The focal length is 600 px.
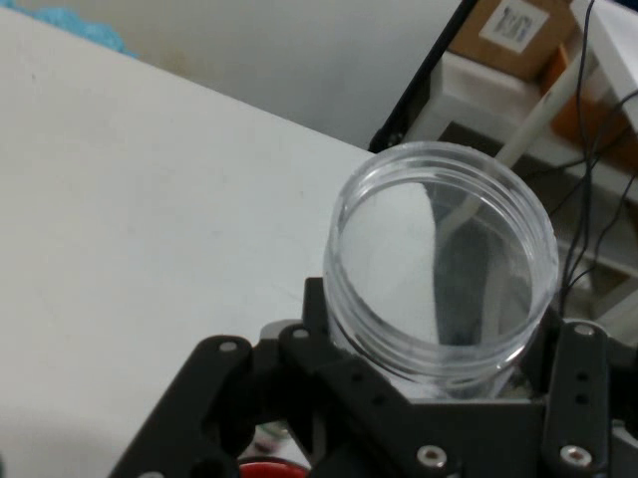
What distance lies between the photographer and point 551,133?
3.925ft

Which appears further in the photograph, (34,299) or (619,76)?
(619,76)

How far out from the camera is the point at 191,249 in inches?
24.17

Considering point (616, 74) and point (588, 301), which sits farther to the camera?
point (588, 301)

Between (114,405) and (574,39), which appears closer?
(114,405)

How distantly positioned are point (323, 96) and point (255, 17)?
187mm

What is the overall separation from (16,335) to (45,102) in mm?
284

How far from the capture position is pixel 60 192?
0.596m

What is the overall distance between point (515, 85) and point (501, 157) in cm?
19.7

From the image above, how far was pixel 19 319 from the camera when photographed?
1.663 feet

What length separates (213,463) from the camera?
0.332 feet

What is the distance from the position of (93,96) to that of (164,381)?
35.7cm

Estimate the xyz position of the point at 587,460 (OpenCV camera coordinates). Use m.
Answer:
(0.042, 0.035, 0.096)

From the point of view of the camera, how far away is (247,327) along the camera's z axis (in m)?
0.583

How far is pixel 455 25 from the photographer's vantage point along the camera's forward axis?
2.681 feet

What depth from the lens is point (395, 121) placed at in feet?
3.192

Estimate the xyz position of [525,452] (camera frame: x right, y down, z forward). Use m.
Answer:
(0.036, 0.037, 0.105)

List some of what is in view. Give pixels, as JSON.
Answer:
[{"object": "red bowl", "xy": [267, 470]}]
